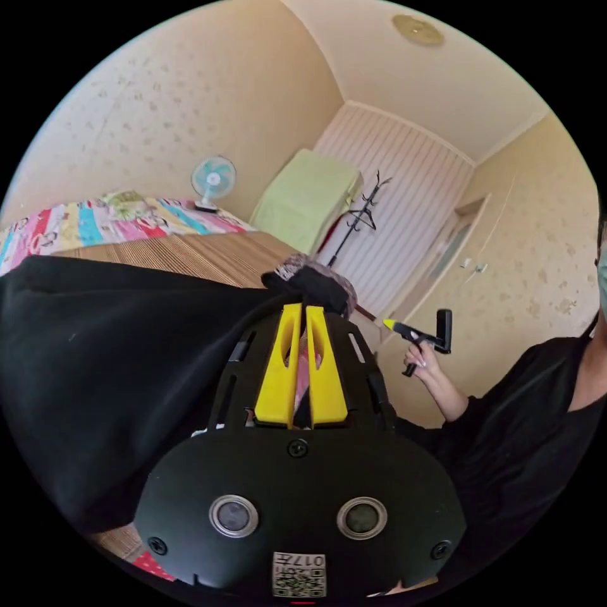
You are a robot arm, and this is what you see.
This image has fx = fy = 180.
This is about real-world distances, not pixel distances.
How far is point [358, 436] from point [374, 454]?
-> 0.8 centimeters
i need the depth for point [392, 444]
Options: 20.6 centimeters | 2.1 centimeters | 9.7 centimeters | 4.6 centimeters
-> 4.6 centimeters
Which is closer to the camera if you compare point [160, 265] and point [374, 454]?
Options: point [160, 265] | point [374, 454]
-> point [374, 454]
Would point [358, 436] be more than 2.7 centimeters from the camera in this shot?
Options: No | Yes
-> Yes
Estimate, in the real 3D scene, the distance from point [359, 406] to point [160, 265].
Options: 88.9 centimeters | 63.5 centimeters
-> 63.5 centimeters
